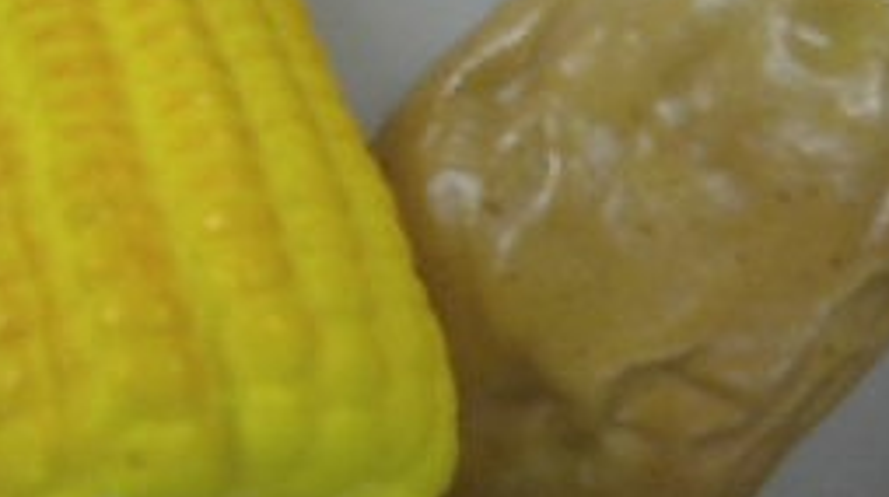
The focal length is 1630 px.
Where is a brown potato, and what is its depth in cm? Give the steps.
Location: (687, 176)
Opposite edges: (452, 54), (854, 380)
Size in pixels = √((854 − 452)² + (380 − 54)²) = 518 px
Real size ≈ 5.3 cm
Distance from the camera = focal length × real size ÷ size in pixels = 1630 × 5.3 ÷ 518 = 16.7 cm
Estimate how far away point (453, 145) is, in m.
0.168
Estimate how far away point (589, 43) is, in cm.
16.7
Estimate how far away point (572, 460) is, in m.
0.159
